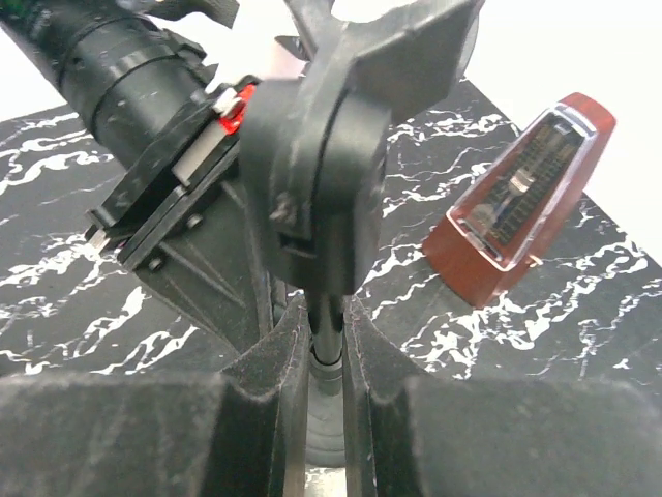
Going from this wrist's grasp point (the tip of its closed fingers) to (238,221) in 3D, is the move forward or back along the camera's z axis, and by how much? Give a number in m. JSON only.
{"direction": "forward", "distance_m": 0.028}

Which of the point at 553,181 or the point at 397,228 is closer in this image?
the point at 553,181

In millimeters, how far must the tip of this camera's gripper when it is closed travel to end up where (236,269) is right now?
55

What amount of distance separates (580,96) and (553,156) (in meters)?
0.044

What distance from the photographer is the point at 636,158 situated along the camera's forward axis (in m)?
0.441

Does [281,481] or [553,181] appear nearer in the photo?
[281,481]

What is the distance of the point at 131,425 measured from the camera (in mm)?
32

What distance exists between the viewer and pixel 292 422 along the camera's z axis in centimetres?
7.2

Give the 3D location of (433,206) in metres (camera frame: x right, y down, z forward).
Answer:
(0.121, -0.054, 0.478)

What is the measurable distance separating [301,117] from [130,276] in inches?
15.68

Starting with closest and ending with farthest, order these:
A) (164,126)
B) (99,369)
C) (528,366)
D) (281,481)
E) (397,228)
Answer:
1. (281,481)
2. (164,126)
3. (99,369)
4. (528,366)
5. (397,228)

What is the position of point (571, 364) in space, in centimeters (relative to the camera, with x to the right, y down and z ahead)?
(23.3, 10.9, 39.0)

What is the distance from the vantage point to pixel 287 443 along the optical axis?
6.3 cm

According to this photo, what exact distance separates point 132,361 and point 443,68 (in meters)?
0.375

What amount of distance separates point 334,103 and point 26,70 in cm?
63.9

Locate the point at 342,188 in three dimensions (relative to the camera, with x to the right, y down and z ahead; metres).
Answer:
(0.002, -0.011, 0.070)

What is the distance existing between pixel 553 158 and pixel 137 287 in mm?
388

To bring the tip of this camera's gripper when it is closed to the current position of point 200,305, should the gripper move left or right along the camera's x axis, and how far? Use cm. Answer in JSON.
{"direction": "left", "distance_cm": 6.0}

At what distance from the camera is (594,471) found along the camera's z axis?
0.097 ft

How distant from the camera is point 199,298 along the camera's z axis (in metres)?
0.190

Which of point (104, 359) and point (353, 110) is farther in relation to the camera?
point (104, 359)

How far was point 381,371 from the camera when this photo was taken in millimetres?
81

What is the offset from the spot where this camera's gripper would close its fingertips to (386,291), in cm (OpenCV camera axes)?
(5.8, 2.0, 27.0)

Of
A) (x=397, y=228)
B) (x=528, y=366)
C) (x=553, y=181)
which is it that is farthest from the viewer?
(x=397, y=228)

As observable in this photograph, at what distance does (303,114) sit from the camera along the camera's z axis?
68 millimetres

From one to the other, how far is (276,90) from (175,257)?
0.128 metres

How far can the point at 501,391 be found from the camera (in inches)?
1.32
